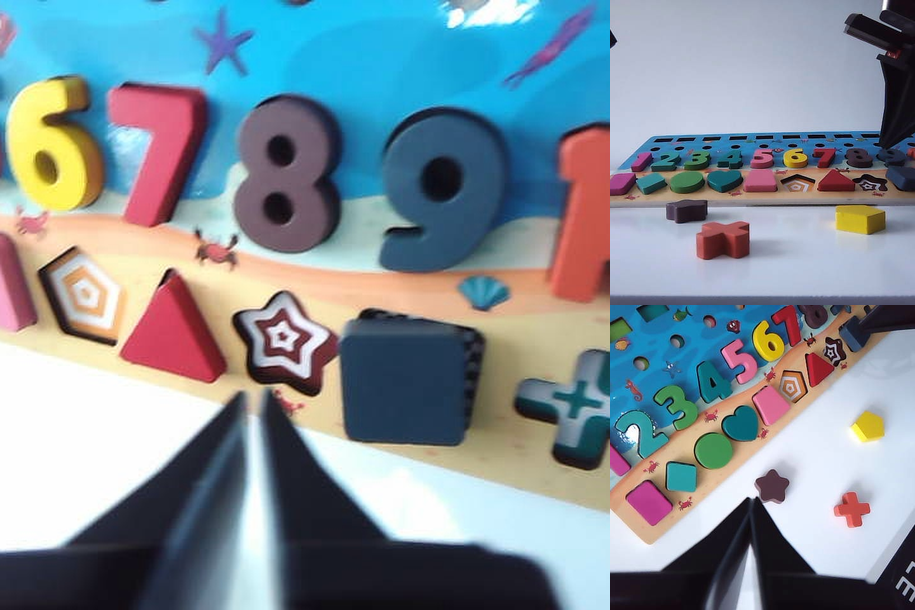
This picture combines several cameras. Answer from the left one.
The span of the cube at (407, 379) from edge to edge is 4 cm.
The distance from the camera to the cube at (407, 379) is 15 cm.
